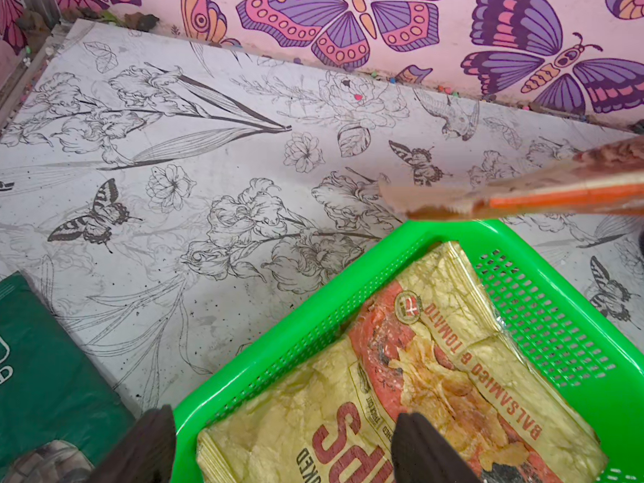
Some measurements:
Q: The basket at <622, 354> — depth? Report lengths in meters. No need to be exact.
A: 0.34 m
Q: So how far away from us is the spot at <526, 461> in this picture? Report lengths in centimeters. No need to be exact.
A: 33 cm
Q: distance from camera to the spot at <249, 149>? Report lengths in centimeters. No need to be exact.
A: 47 cm
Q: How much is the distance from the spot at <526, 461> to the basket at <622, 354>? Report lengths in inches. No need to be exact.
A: 4 in
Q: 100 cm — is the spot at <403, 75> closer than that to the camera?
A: yes
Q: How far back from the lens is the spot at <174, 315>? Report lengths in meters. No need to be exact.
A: 0.36 m
